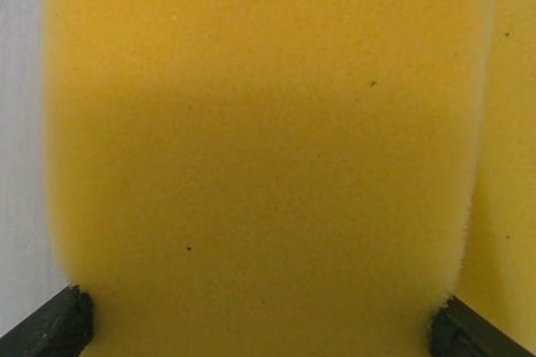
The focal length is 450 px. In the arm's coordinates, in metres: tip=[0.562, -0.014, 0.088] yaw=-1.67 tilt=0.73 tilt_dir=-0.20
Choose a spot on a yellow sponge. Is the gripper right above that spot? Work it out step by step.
Yellow sponge: at (265, 97)
Spot straight below the gripper: (252, 286)
Offset right in the picture: about -0.001 m
Offset up in the picture: about 0.029 m
Picture right, in the arm's axes = (cos(yaw), sin(yaw)) = (cos(-1.67), sin(-1.67)) = (-0.099, -0.995)
Picture up, in the arm's axes = (-sin(yaw), cos(yaw)) = (0.995, -0.099)
Move = offset right * picture right + offset up * picture up = -0.001 * (-0.099, -0.995) + 0.029 * (0.995, -0.099) = (0.029, -0.002) m
New position = tip + move = (0.562, -0.014) + (0.029, -0.002) = (0.591, -0.016) m
Length of the move = sqrt(0.029^2 + (-0.002)^2) = 0.029 m
Lined up (within 0.02 m)? 0.029 >= 0.02, so no
